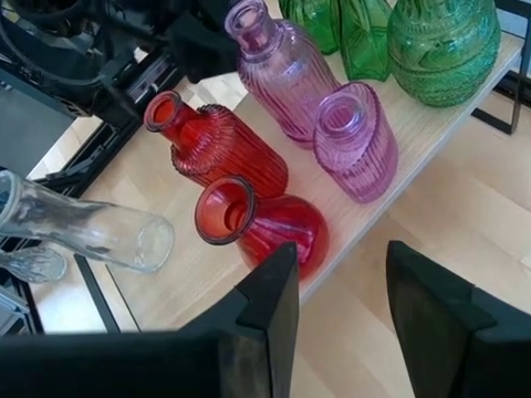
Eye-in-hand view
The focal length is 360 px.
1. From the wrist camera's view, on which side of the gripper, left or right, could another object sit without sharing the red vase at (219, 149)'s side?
right
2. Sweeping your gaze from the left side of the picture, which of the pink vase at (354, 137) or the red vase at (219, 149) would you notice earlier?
the red vase
